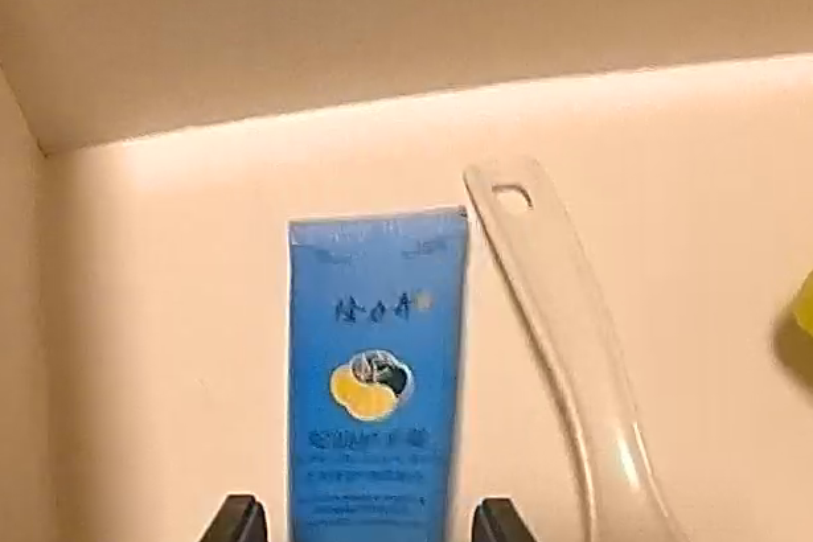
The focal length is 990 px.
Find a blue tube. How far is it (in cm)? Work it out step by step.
Pixel: (374, 288)
Endpoints: (289, 446), (450, 448)
Apparent size = sqrt((450 - 289)^2 + (448 - 446)^2) = 161 px
Actual size ≈ 3.6 cm
Depth = focal length * actual size / apparent size = 990 * 3.6 / 161 = 22.1 cm
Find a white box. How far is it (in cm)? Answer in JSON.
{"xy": [168, 20], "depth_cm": 22.9}
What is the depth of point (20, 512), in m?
0.188
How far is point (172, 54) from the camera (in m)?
0.241
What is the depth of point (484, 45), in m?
0.260
